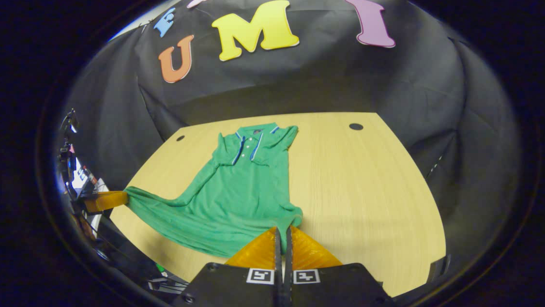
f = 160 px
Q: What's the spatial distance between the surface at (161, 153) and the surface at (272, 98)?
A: 62.9 cm
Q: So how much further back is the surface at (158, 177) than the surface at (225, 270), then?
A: 42.3 cm
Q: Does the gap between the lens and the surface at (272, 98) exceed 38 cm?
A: Yes
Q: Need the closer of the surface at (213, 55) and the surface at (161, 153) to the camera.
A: The surface at (213, 55)
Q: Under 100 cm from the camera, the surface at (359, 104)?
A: Yes
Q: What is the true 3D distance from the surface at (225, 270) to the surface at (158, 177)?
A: 60.0 cm
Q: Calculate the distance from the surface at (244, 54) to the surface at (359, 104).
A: 54.1 cm
